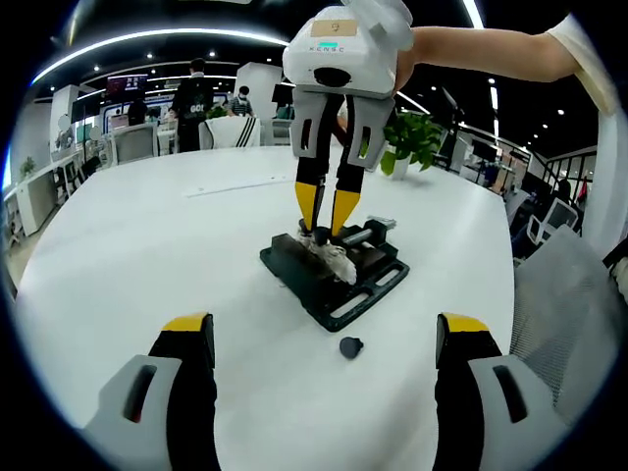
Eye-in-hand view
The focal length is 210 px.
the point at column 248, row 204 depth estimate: 381 mm
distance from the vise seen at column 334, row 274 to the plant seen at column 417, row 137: 693 mm
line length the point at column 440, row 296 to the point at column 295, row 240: 192 mm
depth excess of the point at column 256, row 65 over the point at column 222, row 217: 3629 mm
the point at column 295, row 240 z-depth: 213 mm
